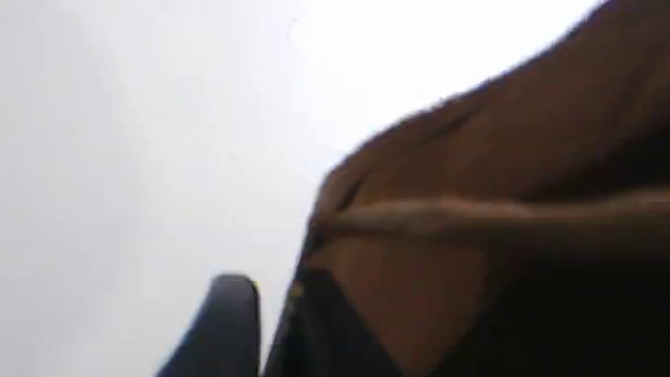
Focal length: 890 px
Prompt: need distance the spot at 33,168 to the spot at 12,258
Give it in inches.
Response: Just about 1.7 inches.

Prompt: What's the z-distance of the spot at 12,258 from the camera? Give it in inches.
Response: It's roughly 14.5 inches from the lens.

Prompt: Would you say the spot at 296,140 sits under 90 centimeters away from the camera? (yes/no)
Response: Yes

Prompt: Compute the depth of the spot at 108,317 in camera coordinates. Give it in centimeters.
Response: Roughly 36.6 centimeters.

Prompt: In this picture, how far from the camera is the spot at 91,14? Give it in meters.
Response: Maybe 0.423 meters.

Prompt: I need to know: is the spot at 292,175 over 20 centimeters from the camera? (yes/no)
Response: Yes

